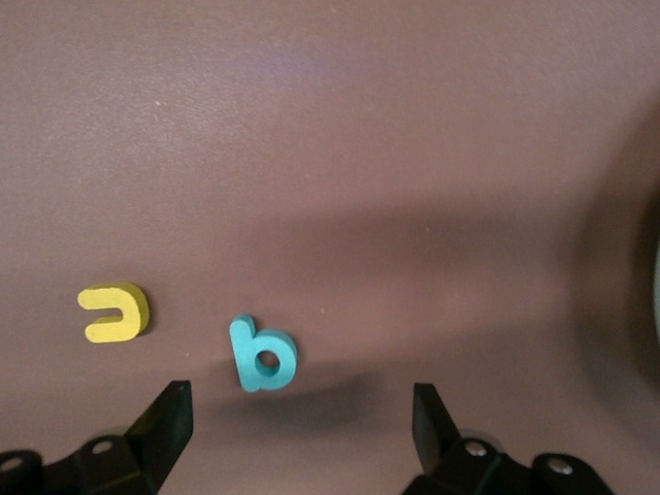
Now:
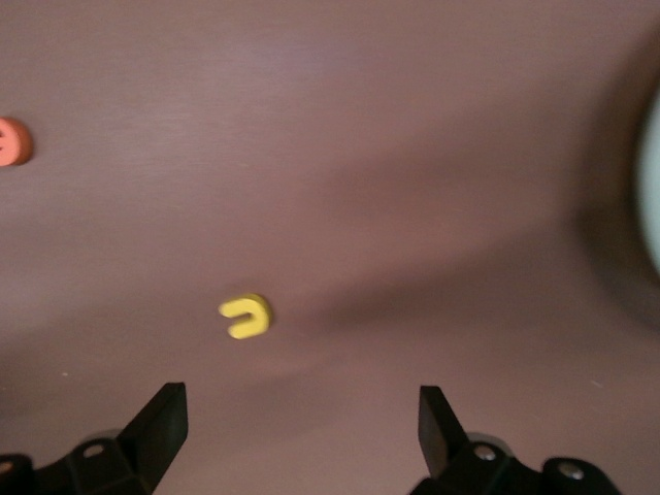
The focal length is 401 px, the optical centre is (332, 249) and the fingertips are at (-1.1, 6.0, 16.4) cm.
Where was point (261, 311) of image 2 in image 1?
[137, 310]
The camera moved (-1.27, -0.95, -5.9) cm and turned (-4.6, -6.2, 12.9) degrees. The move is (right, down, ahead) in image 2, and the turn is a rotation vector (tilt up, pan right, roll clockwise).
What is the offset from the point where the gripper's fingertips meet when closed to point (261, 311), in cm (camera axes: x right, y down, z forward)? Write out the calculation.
Match in image 1: (137, 310)
Lens distortion: small
Without the rotation = (137, 310) rotated by (4.6, 6.2, -12.9) degrees = (204, 311)
Parallax in x = 204 - 261 = -57 px
Pixels from centre = 204 - 332 = -128 px
Depth = (focal length * move right - pixels from centre * move ahead) / parallax = (401 * (-1.27) - (-128) * (-5.9)) / (-57) = (-509.27 - 755.2) / (-57) = -1264.47 / (-57) = 22.2 cm
Right of the camera = (x - centre x) * depth / focal length = (261 - 332) * 22.2 / 401 = -3.9 cm
Down from the camera = (y - centre y) * depth / focal length = (311 - 249) * 22.2 / 401 = 3.4 cm
From the fingertips = (right, down, depth) - fingertips = (-3.9, 3.4, 22.2) - (-1.1, 6.0, 16.4) = (-2.8, -2.6, 5.8) cm
Between the fingers? no
